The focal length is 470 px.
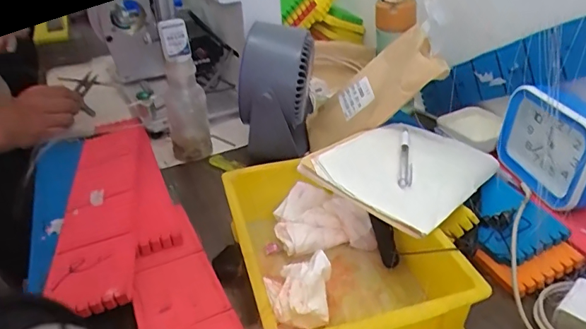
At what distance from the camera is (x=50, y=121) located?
709mm

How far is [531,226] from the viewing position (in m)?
0.476

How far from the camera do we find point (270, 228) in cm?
56.4

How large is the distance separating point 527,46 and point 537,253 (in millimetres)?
258

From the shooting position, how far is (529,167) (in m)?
0.568

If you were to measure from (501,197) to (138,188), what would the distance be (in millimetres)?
423

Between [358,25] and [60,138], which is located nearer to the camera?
[60,138]

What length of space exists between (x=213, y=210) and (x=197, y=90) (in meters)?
0.177

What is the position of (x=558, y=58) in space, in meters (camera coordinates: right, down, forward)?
(0.306, -0.123, 0.542)

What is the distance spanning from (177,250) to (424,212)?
0.258 m

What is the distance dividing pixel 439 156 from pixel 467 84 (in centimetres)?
20.9

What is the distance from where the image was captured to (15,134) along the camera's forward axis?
0.761 metres

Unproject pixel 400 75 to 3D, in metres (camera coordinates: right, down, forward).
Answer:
(0.131, -0.109, 0.573)

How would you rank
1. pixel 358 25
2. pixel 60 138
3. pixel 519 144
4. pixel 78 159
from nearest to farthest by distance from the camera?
pixel 519 144, pixel 78 159, pixel 60 138, pixel 358 25

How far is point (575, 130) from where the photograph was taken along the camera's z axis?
494mm

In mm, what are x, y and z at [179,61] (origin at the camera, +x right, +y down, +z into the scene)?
(-149, -135, 617)

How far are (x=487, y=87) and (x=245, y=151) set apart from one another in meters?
0.353

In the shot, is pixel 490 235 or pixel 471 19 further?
pixel 471 19

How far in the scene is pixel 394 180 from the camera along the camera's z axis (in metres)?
0.478

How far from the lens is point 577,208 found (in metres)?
0.500

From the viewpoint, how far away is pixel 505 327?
41.7 cm

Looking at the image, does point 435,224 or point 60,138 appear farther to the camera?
point 60,138

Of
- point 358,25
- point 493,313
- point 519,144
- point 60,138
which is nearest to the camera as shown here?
point 493,313
